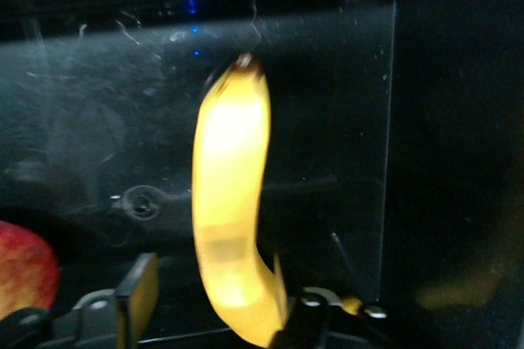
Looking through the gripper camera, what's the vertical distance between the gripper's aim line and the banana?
27 mm down

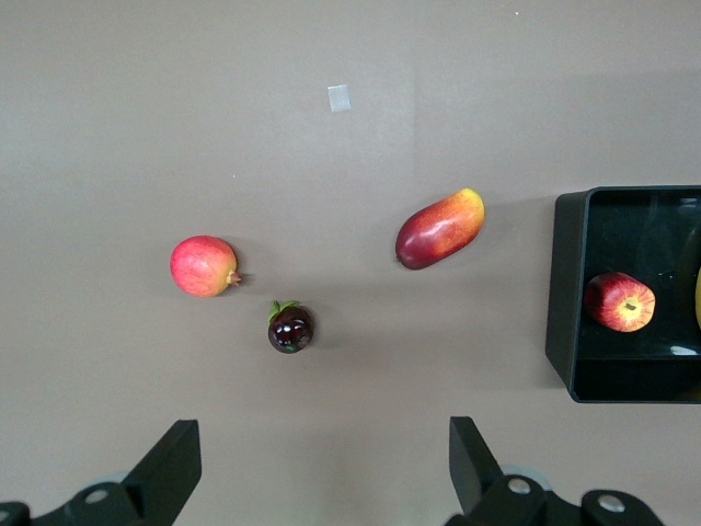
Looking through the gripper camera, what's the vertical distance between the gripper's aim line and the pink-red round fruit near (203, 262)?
39 mm up

